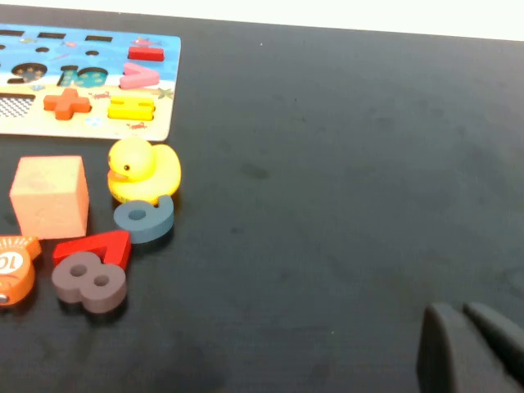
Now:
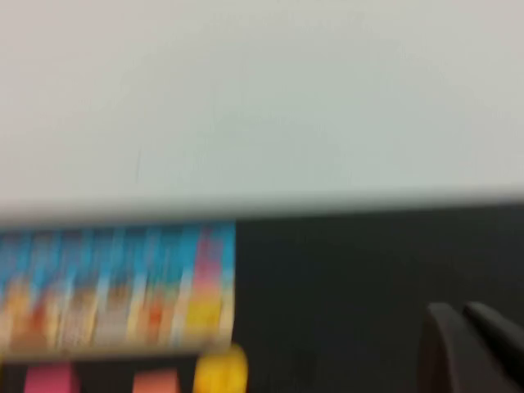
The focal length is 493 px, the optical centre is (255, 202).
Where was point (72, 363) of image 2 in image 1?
out of view
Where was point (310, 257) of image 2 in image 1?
[259, 63]
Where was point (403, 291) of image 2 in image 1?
[367, 101]
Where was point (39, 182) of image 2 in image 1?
out of view
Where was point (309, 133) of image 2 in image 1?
out of view
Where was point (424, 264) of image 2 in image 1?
[392, 81]
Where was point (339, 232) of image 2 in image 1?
[295, 46]
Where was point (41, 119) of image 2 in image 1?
out of view
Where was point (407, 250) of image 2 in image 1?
[373, 68]
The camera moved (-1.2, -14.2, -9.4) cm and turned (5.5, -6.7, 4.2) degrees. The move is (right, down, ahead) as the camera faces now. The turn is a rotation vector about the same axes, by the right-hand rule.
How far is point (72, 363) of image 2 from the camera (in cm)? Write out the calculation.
In image 1: out of view, so can't triangulate
Depth ≈ 43.8 cm
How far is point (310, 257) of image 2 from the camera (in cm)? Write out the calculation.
In image 1: (259, 63)
Lens distortion: small
Corrected for the turn = (259, 63) rotated by (-5.5, 6.7, -4.2) degrees = (308, 110)
Shift in y = 110 − 257 = -147 px
Pixels from centre = 110 − 202 = -92 px
Depth = (focal length × move down − pixels from centre × move ahead) ÷ shift = (493 × (-14.2) − (-92) × (-9.4)) ÷ (-147) = (-7000.6 − 864.8) ÷ (-147) = -7865.4 ÷ (-147) = 53.5 cm
